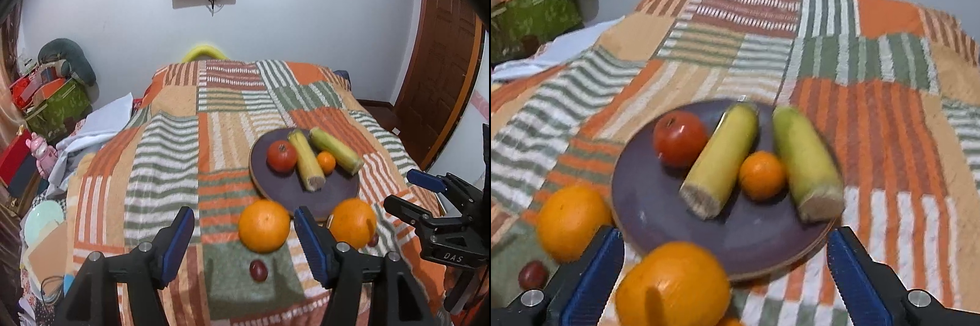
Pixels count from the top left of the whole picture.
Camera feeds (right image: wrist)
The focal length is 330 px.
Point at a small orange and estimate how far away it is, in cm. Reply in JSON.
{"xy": [760, 176], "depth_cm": 25.1}
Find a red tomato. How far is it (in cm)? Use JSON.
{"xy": [680, 138], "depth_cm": 26.8}
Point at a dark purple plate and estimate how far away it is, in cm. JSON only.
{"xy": [647, 200], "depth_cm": 26.7}
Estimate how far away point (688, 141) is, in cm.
27.0
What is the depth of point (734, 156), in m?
0.263
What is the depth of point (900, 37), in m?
0.421
